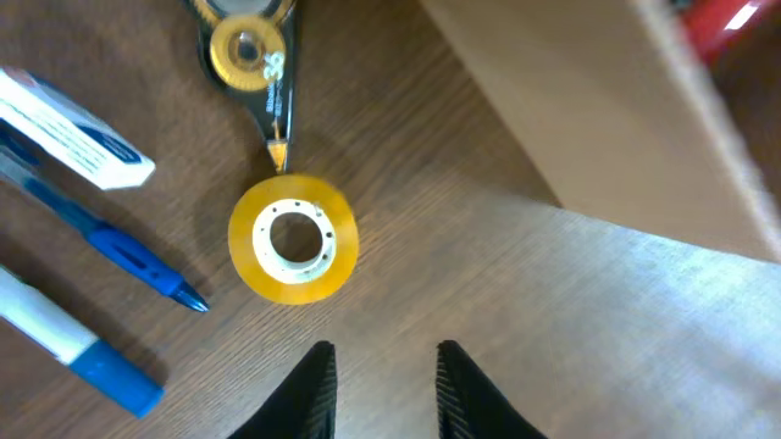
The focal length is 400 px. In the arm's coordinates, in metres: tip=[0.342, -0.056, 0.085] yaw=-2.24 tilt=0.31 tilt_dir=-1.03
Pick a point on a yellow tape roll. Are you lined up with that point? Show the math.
Yellow tape roll: pixel (291, 282)
Spot straight below the gripper: (365, 255)
Offset right in the image: about -0.033 m
Offset up in the image: about -0.006 m
Image right, in the arm's axes = (cos(yaw), sin(yaw)) = (cos(-2.24), sin(-2.24)) = (-0.620, -0.784)
Image up, in the arm's axes = (-sin(yaw), cos(yaw)) = (0.784, -0.620)
Move = offset right * image right + offset up * image up = -0.033 * (-0.620, -0.784) + (-0.006) * (0.784, -0.620) = (0.016, 0.030) m
New position = tip + move = (0.342, -0.056) + (0.016, 0.030) = (0.358, -0.026) m
Distance to move = sqrt(0.016^2 + 0.030^2) = 0.034 m
Lined up (within 0.02 m)? 0.034 >= 0.02, so no
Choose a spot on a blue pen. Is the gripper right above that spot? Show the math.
Blue pen: pixel (110, 239)
Spot straight below the gripper: (365, 255)
Offset right in the image: about -0.108 m
Offset up in the image: about 0.012 m
Image right, in the arm's axes = (cos(yaw), sin(yaw)) = (cos(-2.24), sin(-2.24)) = (-0.620, -0.784)
Image up, in the arm's axes = (-sin(yaw), cos(yaw)) = (0.784, -0.620)
Move = offset right * image right + offset up * image up = -0.108 * (-0.620, -0.784) + 0.012 * (0.784, -0.620) = (0.076, 0.077) m
New position = tip + move = (0.342, -0.056) + (0.076, 0.077) = (0.418, 0.021) m
Distance to move = sqrt(0.076^2 + 0.077^2) = 0.108 m
Lined up (within 0.02 m)? 0.108 >= 0.02, so no
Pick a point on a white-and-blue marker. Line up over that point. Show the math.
White-and-blue marker: pixel (33, 315)
Spot straight below the gripper: (365, 255)
Offset right in the image: about -0.137 m
Offset up in the image: about -0.018 m
Image right, in the arm's axes = (cos(yaw), sin(yaw)) = (cos(-2.24), sin(-2.24)) = (-0.620, -0.784)
Image up, in the arm's axes = (-sin(yaw), cos(yaw)) = (0.784, -0.620)
Move = offset right * image right + offset up * image up = -0.137 * (-0.620, -0.784) + (-0.018) * (0.784, -0.620) = (0.071, 0.119) m
New position = tip + move = (0.342, -0.056) + (0.071, 0.119) = (0.413, 0.063) m
Distance to move = sqrt(0.071^2 + 0.119^2) = 0.139 m
Lined up already (within 0.02 m)? 0.139 >= 0.02, so no
